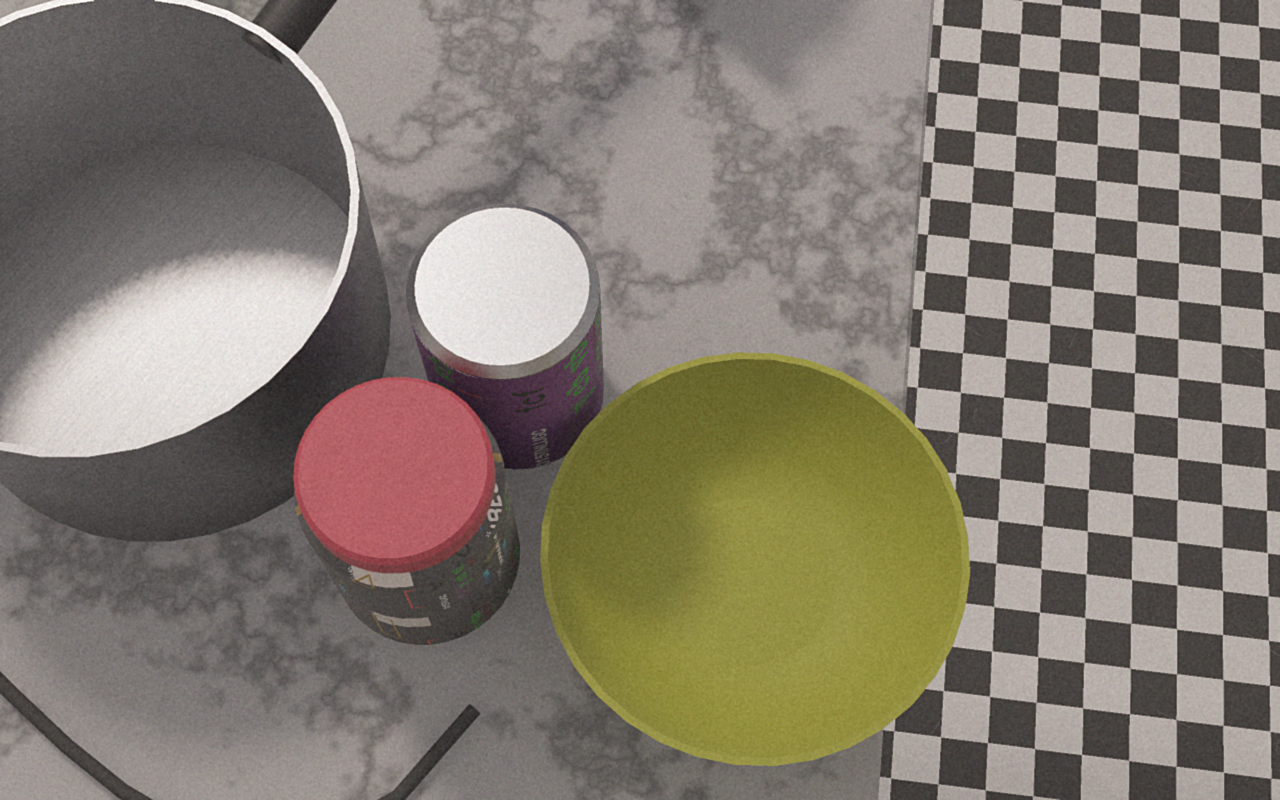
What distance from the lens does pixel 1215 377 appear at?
64.51 inches

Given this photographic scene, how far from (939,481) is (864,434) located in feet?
0.131

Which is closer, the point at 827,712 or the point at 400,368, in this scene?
the point at 827,712

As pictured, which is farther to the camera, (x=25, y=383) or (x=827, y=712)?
(x=25, y=383)

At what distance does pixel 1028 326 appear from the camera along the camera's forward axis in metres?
1.658

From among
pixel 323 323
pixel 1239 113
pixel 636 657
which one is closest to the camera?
pixel 323 323

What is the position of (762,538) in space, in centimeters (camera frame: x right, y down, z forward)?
(5.2, 5.9, 70.3)

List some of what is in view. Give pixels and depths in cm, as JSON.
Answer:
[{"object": "can", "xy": [512, 326], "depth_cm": 62.2}, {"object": "bowl", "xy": [755, 559], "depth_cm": 69.9}]

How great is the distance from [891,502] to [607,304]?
15.8 centimetres

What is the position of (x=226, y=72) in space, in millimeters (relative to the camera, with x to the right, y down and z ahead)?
(-176, -140, 708)

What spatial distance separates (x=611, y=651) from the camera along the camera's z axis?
664 millimetres

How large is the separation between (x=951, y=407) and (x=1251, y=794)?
17.52 inches

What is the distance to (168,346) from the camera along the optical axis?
734 millimetres

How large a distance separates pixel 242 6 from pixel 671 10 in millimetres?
208

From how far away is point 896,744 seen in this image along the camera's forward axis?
1.503 meters

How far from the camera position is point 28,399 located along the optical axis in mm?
724

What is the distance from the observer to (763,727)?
0.655 metres

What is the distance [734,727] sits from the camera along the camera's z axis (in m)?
0.655
